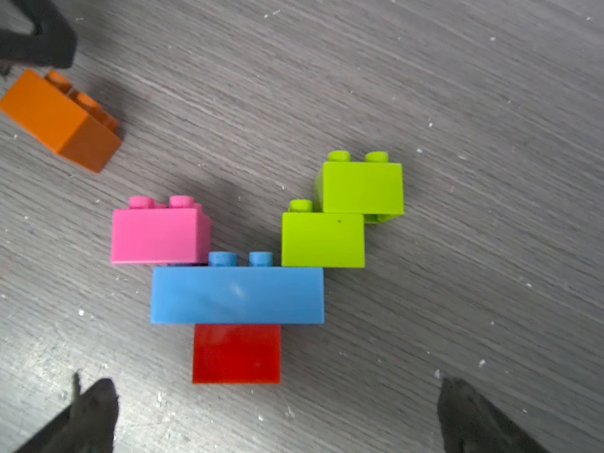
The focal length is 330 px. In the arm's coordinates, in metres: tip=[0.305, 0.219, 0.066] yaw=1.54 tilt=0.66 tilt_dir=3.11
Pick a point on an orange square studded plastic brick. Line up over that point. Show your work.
Orange square studded plastic brick: pixel (58, 121)
Where the gripper would land: (294, 351)
Error right in the picture ≈ -0.091 m
Error up in the picture ≈ 0.084 m
Picture right, in the arm's axes = (cos(yaw), sin(yaw)) = (cos(1.54), sin(1.54)) = (0.031, 1.000)
Picture up, in the arm's axes = (-sin(yaw), cos(yaw)) = (-1.000, 0.031)
Move = error right * picture right + error up * picture up = -0.091 * (0.031, 1.000) + 0.084 * (-1.000, 0.031) = (-0.087, -0.088) m
Target = tip + move = (0.305, 0.219) + (-0.087, -0.088) = (0.218, 0.131) m
Length of the move = sqrt((-0.087)^2 + (-0.088)^2) = 0.124 m
Already lined up (within 0.02 m)? 0.124 >= 0.02, so no
